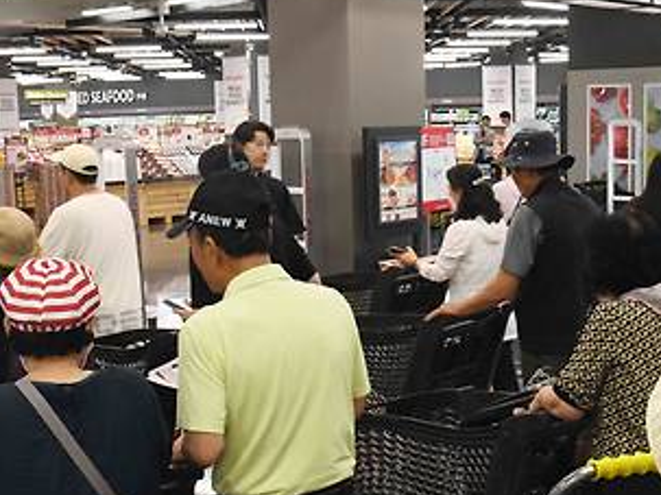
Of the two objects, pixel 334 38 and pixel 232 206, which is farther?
pixel 334 38

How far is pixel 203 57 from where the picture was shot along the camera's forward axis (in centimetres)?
2506

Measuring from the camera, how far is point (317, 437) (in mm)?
2432

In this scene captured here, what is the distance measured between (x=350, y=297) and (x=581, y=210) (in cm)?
150

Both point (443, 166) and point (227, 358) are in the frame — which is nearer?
point (227, 358)

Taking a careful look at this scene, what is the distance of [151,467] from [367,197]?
590cm

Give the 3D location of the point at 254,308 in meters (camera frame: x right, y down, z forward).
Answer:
(-0.16, 0.13, 2.36)

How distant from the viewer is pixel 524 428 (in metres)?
2.73

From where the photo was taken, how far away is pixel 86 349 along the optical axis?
2.24m

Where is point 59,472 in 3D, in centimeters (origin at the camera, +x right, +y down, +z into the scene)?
(-51, 43, 209)

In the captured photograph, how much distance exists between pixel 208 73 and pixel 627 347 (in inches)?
1129

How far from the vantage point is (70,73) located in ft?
111

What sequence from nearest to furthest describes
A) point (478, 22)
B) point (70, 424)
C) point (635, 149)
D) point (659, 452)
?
point (659, 452) < point (70, 424) < point (635, 149) < point (478, 22)

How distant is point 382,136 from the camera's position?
7.94 meters

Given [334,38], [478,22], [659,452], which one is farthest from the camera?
[478,22]

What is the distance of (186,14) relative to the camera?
16.4 metres

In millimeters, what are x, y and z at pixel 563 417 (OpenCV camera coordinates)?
(602, 438, 2733)

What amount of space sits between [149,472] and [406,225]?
624 cm

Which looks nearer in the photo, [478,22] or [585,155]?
[585,155]

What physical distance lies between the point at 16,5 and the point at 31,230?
48.5 ft

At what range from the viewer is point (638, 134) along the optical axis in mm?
11989

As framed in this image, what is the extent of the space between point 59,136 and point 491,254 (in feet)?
61.1

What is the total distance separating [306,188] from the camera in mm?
7948
